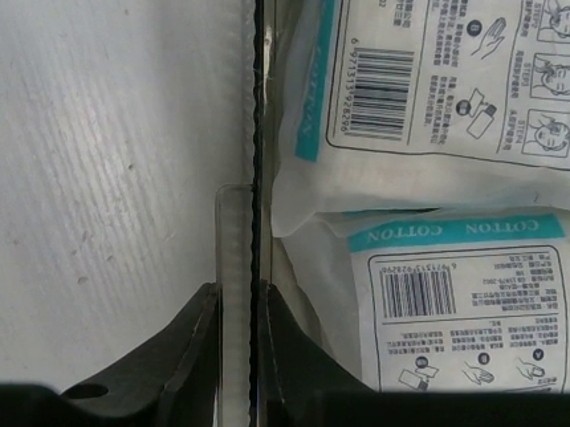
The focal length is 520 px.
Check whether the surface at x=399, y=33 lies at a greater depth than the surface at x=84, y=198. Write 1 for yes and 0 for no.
0
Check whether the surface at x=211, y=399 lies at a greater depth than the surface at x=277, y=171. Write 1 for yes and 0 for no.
0
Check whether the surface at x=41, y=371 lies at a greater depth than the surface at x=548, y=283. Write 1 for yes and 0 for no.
1
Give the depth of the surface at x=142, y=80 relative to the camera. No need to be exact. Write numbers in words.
Fifteen centimetres
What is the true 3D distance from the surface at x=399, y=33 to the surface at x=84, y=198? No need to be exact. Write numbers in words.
Ten centimetres
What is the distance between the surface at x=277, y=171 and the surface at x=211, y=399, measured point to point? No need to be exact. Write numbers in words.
Seven centimetres
